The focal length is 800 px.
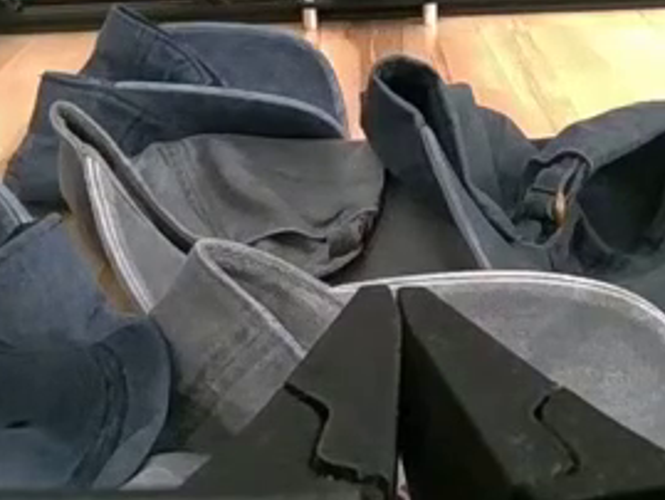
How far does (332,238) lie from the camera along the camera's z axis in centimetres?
38.5

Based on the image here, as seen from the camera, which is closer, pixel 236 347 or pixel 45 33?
pixel 236 347

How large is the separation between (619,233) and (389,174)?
0.372ft

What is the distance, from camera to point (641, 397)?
0.25 m

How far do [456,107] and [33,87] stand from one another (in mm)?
394

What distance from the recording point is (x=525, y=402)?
2.88 inches

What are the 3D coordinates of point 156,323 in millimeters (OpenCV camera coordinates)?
(-58, 23, 266)

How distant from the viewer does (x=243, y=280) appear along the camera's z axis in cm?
25.2

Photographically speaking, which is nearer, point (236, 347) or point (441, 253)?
point (236, 347)

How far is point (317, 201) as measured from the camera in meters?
0.42

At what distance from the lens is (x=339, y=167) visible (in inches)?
17.22

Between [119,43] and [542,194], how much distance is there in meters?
0.25

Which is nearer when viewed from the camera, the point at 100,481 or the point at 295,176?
the point at 100,481

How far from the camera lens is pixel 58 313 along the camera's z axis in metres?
0.25

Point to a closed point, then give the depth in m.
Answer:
(394, 382), 0.077 m

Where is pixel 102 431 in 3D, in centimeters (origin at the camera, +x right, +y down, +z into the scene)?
(-7.6, 6.0, 27.0)

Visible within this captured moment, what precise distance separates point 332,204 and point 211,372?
17.0cm

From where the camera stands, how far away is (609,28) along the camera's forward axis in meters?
0.67
